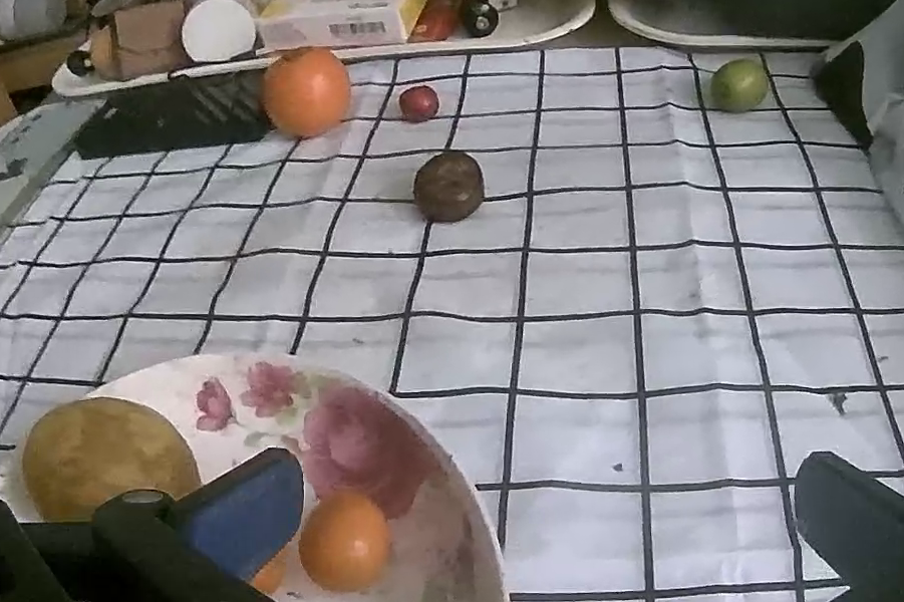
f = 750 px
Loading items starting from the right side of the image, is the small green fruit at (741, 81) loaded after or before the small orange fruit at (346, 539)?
before
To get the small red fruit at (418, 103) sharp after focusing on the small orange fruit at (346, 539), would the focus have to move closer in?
no
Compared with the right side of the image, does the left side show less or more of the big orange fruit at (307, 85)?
more
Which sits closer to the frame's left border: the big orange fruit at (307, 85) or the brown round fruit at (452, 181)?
the big orange fruit
